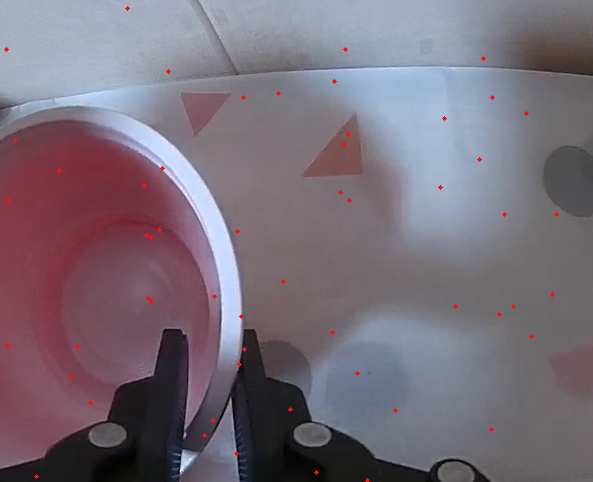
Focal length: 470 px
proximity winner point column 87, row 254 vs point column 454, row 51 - Point column 87, row 254
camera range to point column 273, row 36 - 182 mm
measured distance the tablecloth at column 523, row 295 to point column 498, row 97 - 82 mm
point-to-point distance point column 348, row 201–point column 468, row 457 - 101 mm
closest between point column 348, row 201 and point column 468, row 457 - Point column 468, row 457
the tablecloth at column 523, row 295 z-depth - 150 mm
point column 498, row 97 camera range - 178 mm
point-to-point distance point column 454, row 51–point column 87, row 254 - 165 mm
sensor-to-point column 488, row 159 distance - 169 mm
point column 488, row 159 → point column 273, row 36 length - 100 mm
